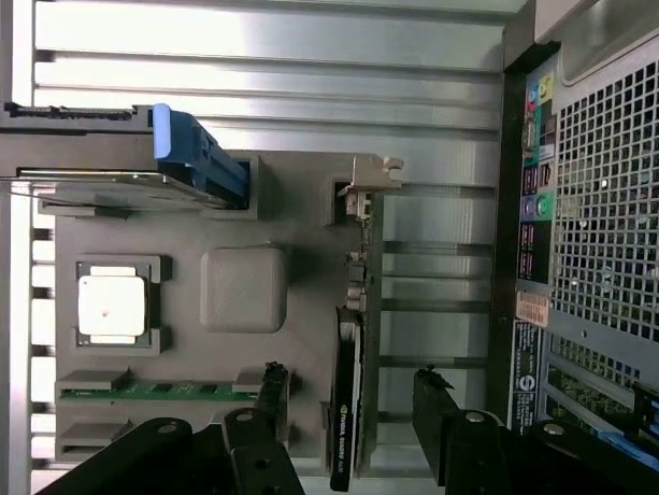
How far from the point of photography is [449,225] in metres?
0.29

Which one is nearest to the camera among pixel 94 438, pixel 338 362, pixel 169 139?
pixel 169 139

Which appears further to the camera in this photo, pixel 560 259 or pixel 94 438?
pixel 94 438

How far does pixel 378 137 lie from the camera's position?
290 mm

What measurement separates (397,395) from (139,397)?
16.9 centimetres

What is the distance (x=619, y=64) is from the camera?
18.7 cm

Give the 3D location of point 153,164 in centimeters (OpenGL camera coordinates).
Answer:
(-5.5, 2.6, -13.3)

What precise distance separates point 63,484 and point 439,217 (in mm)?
257

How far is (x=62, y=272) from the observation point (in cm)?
28.0

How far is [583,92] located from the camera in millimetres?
213

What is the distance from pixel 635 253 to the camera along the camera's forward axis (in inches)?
6.82

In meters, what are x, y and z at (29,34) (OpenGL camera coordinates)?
(-0.202, 0.143, -0.284)

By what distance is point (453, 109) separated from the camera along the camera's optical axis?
0.29 m

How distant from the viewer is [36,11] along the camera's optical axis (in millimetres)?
285

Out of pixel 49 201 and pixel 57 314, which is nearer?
pixel 49 201

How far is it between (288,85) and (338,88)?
0.111 feet

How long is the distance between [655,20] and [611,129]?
0.143 feet

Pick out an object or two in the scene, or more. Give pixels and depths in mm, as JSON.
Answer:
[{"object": "gpu", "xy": [349, 352], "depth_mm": 210}]
